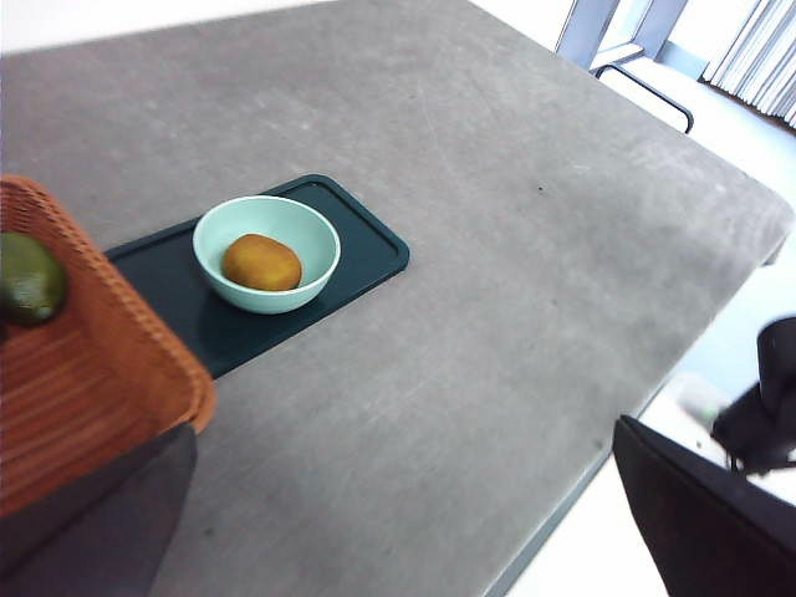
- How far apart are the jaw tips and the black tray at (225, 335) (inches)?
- Estimated at 15.3 in.
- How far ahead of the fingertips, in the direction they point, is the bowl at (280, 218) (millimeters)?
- The bowl at (280, 218) is 420 mm ahead.
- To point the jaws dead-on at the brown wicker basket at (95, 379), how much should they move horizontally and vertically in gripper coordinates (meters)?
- The gripper should go 0.232 m left and 0.132 m down.
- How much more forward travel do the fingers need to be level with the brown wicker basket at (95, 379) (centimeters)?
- I'd say 26.6 cm.
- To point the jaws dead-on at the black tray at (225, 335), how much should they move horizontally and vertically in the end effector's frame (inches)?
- To center the black tray at (225, 335) on the tool axis, the gripper moves 6.1 in left and 4.9 in down.
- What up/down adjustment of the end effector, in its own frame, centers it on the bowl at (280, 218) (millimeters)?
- In the end effector's frame, the vertical correction needed to align with the bowl at (280, 218) is 44 mm down.
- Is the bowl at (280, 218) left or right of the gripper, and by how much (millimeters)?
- Roughly 121 mm left for the bowl at (280, 218).
